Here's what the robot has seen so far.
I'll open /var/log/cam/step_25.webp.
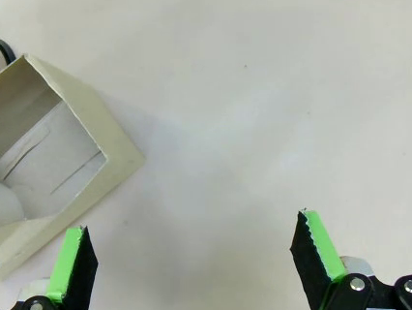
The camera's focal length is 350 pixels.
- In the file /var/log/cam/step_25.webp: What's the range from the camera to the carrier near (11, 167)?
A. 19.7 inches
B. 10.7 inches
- B.
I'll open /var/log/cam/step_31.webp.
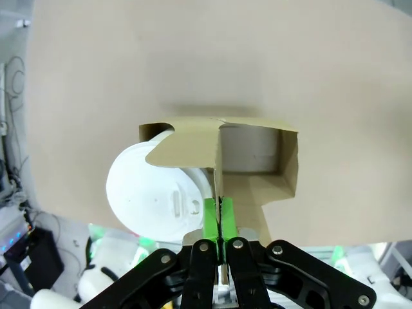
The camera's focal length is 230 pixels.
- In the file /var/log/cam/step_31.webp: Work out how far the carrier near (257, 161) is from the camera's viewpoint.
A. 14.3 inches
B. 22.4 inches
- A.
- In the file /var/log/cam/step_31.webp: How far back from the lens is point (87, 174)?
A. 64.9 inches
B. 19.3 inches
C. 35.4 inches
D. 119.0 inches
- B.
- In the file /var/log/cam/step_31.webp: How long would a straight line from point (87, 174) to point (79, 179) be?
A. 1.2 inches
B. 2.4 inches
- A.
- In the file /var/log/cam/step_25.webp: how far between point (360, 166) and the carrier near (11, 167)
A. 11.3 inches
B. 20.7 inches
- A.
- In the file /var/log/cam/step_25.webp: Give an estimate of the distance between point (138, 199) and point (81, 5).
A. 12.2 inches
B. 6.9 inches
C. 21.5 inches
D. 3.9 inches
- B.
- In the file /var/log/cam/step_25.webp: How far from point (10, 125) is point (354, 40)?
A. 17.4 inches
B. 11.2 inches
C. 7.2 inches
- B.
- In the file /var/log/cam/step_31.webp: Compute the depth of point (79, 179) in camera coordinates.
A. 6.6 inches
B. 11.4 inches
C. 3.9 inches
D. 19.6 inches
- D.
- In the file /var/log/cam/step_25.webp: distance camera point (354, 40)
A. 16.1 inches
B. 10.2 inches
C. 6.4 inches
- B.
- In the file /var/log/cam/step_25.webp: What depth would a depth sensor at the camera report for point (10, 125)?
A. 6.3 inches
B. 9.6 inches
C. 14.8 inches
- B.
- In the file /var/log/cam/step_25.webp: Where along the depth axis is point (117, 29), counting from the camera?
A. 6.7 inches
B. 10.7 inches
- B.
